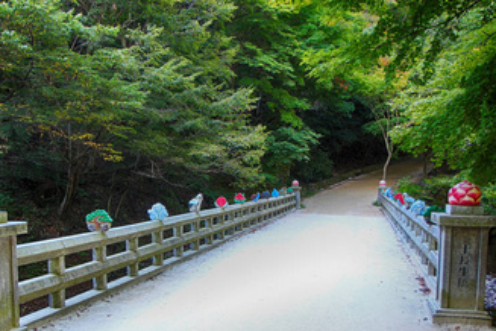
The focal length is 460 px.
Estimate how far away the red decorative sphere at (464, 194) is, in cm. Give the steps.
Edges: (447, 193), (481, 193)
True size ~ 37.4 cm
Size in pixels = 481 - 447 = 34 px
Distance = focal length * true size / size in pixels = 460 * 37.4 / 34 = 506.0 cm
